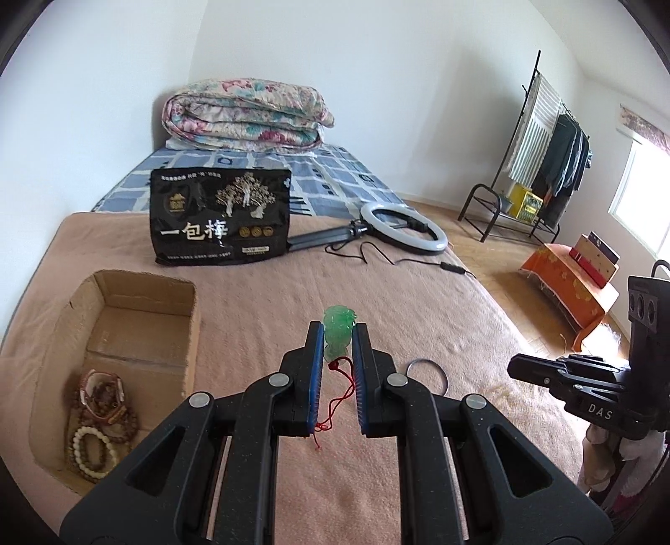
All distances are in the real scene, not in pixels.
I'd like to know the distance between the point at (441, 81) and the point at (513, 294). Tell me briefly.
Answer: approx 152.9 cm
the depth at the point at (288, 185)? Tell me briefly.
Answer: 41.5 cm from the camera.
How far is the point at (441, 81) from where the picture was taken? Answer in a sentence.
Answer: The camera is 140.5 cm from the point at (441, 81).
